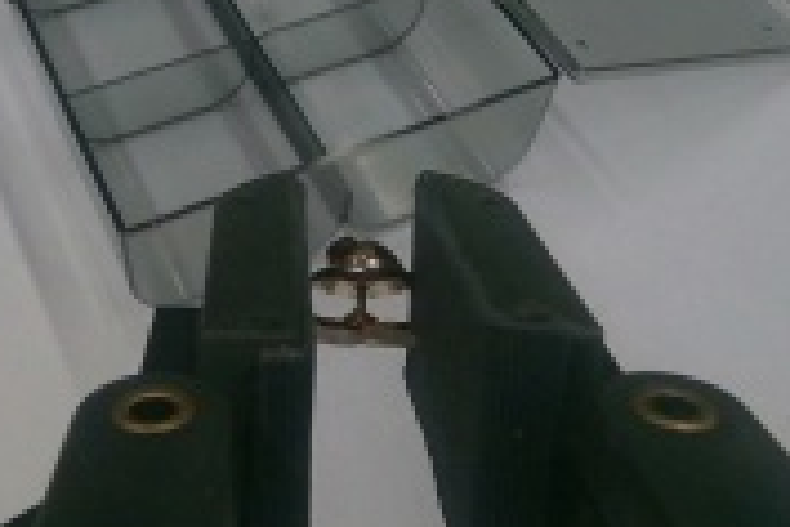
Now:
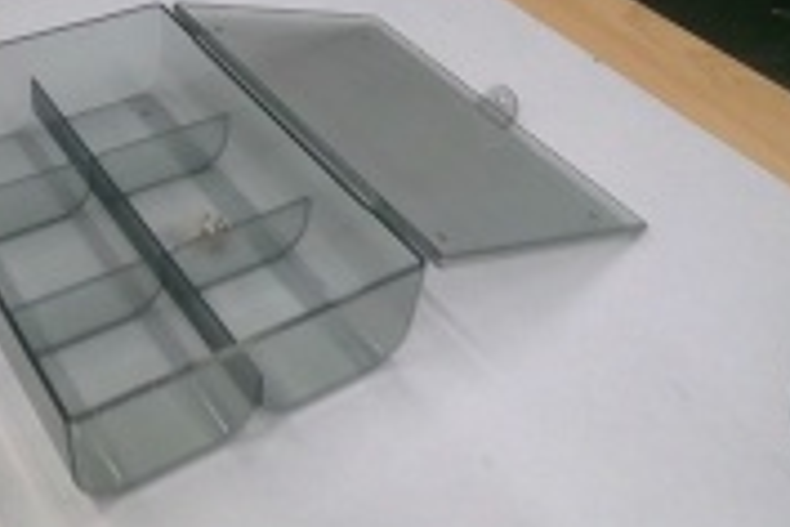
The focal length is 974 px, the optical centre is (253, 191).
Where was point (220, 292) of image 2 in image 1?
[313, 86]
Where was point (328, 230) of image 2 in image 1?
[446, 22]
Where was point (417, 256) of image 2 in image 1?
[549, 67]
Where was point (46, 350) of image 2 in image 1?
[112, 139]
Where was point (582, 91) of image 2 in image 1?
out of view
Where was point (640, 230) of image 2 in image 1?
out of view
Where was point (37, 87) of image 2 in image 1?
out of view
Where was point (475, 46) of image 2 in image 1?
out of view
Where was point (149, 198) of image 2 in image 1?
out of view
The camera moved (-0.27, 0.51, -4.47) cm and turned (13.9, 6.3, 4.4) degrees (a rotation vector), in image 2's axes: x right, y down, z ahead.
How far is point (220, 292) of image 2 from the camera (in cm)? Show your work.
In image 1: (313, 86)
Lens distortion: small
Corrected for the turn = (313, 86) rotated by (-13.9, -6.3, -4.4) degrees = (206, 323)
Disparity in y = 323 − 292 = 31 px
Pixels from centre = 323 − 191 = 132 px
Depth = (focal length × move down − pixels from centre × move ahead) / disparity = (974 × 0.51 − 132 × (-4.47)) / 31 = (496.74 − (-590.04)) / 31 = 1086.78 / 31 = 35.1 cm
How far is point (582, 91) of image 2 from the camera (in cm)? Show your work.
In image 1: out of view, so can't triangulate
Depth by eye ≈ 47.1 cm
